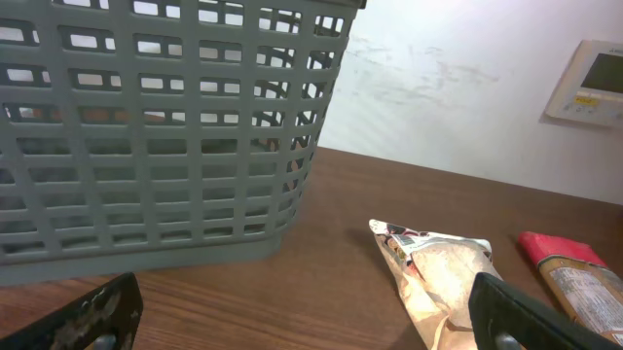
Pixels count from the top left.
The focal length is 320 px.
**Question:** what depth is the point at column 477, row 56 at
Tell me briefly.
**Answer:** Around 20.4 inches.

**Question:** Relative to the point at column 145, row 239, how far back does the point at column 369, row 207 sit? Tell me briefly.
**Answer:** 7.3 inches more distance.

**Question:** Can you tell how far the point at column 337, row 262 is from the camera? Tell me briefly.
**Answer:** Looks like 13.9 inches.

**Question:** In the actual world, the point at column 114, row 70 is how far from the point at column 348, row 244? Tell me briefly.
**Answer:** Best guess: 11.6 inches.

